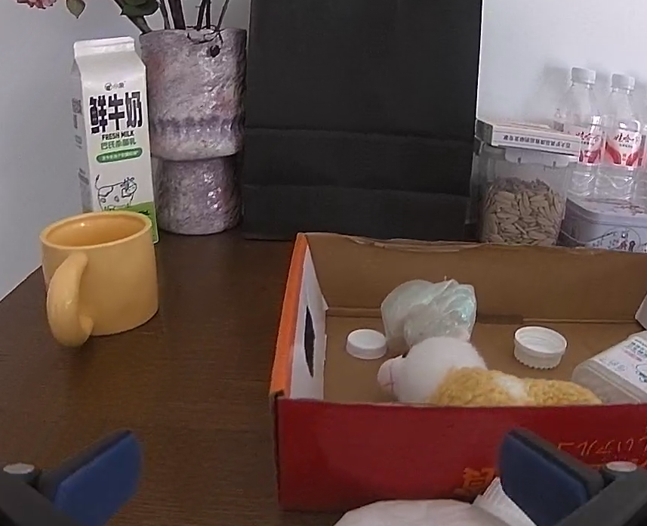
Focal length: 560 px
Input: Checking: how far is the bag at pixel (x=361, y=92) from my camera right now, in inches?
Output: around 23.6 in
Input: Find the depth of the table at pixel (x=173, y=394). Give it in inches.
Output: around 14.2 in
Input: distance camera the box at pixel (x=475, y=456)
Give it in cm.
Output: around 24.5 cm
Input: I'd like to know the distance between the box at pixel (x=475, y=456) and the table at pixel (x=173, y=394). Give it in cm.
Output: around 20.6 cm
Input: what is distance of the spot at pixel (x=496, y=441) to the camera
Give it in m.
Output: around 0.241 m
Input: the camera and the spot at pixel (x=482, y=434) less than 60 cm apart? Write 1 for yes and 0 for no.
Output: 1
